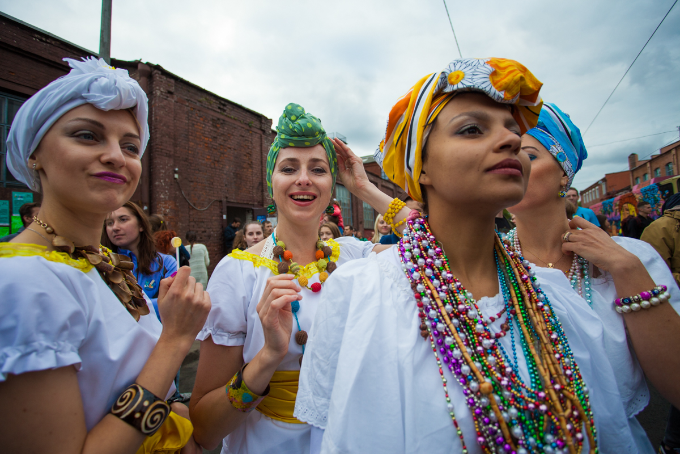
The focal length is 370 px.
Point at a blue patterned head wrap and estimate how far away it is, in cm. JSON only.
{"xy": [560, 139], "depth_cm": 74.7}
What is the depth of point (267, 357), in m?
0.630
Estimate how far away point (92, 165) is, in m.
0.549
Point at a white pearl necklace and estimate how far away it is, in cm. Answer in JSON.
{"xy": [572, 275], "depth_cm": 73.1}
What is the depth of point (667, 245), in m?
1.102
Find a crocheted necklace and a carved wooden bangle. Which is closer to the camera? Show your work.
Crocheted necklace: at (302, 280), depth ≈ 77.4 cm
Carved wooden bangle: at (140, 409), depth ≈ 49.8 cm
Compare the depths: 49.8 < 77.4
Answer: carved wooden bangle
